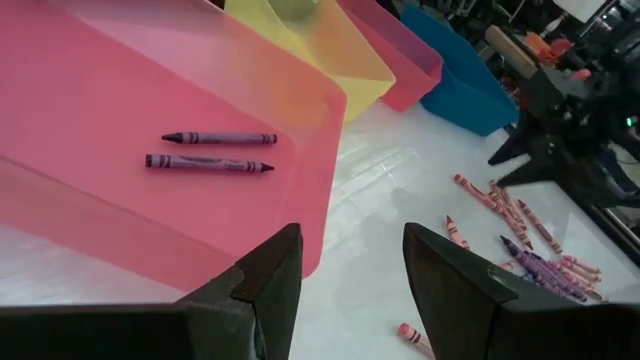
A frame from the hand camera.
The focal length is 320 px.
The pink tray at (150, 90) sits 25.8 centimeters from the camera.
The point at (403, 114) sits 46.9 centimeters from the camera.
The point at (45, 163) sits 18.5 centimeters from the camera.
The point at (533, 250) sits 42.5 centimeters from the camera.
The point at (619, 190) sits 30.1 centimeters from the camera.
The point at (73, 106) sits 21.5 centimeters from the camera.
